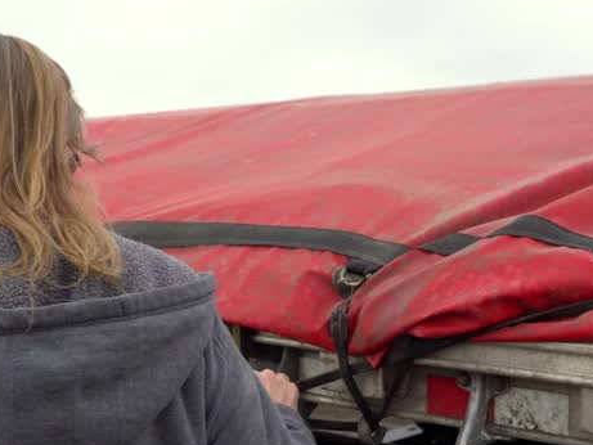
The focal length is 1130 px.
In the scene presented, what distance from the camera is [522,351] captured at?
185 cm

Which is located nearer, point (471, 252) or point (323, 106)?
point (471, 252)

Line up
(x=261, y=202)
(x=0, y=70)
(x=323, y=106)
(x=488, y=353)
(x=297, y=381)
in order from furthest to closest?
(x=323, y=106) → (x=261, y=202) → (x=297, y=381) → (x=488, y=353) → (x=0, y=70)

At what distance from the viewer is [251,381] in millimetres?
1555

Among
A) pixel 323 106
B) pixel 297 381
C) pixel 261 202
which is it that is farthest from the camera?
pixel 323 106

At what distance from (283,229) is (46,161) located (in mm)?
1116

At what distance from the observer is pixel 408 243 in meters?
2.20

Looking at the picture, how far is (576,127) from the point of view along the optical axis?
118 inches

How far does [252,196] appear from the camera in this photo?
279cm

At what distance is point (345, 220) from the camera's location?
2448 mm

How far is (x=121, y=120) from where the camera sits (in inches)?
183

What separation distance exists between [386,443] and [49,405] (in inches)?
70.2

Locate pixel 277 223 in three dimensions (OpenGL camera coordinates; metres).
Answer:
(-0.04, 0.00, -2.56)

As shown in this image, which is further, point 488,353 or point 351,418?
point 351,418

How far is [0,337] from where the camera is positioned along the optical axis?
1289mm

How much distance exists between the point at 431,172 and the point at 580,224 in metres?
0.64

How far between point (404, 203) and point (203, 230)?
491 millimetres

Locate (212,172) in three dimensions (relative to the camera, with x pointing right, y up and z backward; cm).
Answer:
(-25, 14, -332)

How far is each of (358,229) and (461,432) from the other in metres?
0.61

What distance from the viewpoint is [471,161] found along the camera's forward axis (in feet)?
9.26

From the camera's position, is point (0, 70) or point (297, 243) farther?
point (297, 243)

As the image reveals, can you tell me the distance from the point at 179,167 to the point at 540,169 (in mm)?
1271

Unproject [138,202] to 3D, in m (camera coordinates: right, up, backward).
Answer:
(-0.45, 0.06, -3.21)
